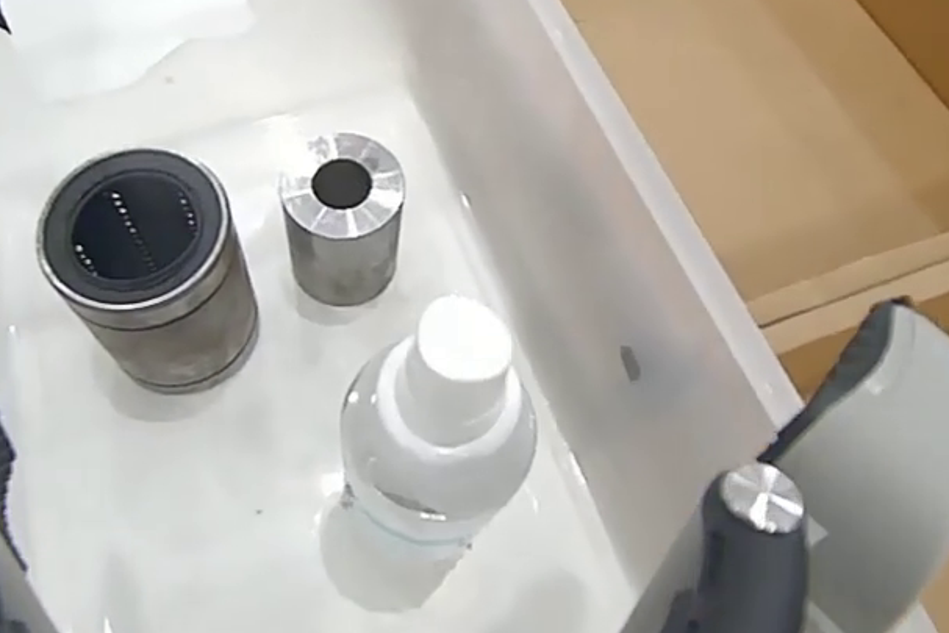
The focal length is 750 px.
(1) What's the small steel cylinder at (347, 189)'s width (mm)? A rough figure will do. Number only.
Solution: 33
(2) Longest side of the small steel cylinder at (347, 189) — how long (mm)? A rough figure will do. Number only.
Solution: 56
(3) What's the z-distance of the small steel cylinder at (347, 189) from the camera (mm)? A rough figure will do. Number only.
Solution: 228
